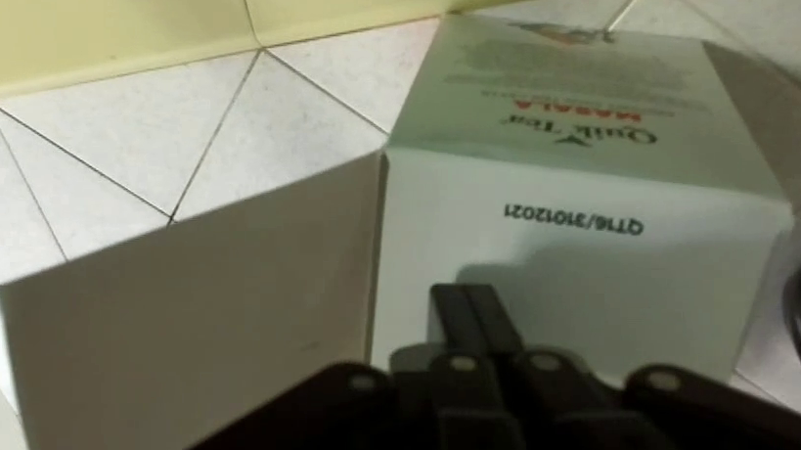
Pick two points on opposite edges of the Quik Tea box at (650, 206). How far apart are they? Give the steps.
Actual span ≈ 9.1 cm
Endpoints: (387, 186), (792, 218)
Span in the image = √((792 − 387)² + (218 − 186)²) = 406 px
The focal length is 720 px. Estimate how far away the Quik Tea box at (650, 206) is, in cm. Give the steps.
Distance from the camera = focal length × actual span ÷ span in the image = 720 × 9.1 ÷ 406 = 16.1 cm
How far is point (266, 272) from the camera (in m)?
0.168
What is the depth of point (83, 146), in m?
0.360
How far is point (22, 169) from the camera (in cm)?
37.8
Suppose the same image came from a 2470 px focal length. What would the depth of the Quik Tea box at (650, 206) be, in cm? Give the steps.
Distance from the camera = focal length × actual span ÷ span in the image = 2470 × 9.1 ÷ 406 = 55.4 cm
